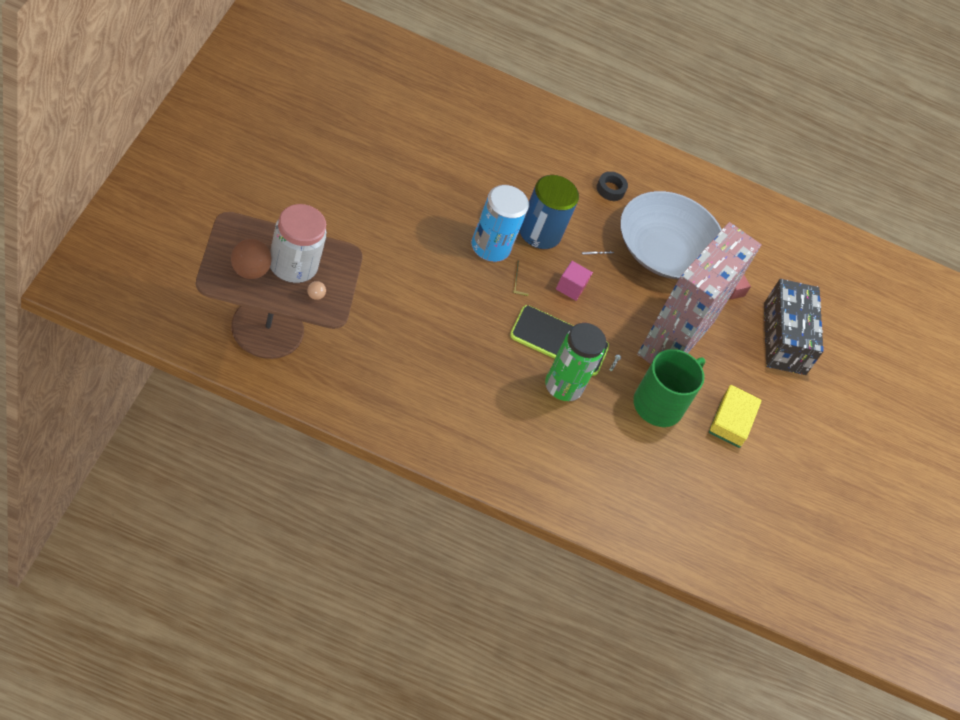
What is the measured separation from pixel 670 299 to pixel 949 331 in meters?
0.61

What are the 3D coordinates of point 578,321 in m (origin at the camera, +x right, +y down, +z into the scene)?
(0.159, -0.062, 2.538)

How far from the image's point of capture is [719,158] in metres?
4.20

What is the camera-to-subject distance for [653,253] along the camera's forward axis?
8.706 feet

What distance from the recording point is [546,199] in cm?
252.0

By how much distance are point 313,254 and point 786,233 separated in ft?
3.12

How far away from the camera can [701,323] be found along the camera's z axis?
2417 millimetres

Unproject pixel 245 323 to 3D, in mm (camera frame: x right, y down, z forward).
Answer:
(-353, -55, 2373)

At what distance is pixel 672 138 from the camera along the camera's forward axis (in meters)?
4.20

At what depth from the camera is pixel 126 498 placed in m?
3.23

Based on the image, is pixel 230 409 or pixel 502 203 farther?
pixel 230 409

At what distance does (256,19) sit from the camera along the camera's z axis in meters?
2.75

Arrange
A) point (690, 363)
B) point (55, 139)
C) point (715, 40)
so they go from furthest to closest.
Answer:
1. point (715, 40)
2. point (690, 363)
3. point (55, 139)

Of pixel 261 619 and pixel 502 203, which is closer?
pixel 502 203

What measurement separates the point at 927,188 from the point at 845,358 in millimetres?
1868

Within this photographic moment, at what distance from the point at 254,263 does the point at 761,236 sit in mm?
974

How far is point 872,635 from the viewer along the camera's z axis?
2.33 metres
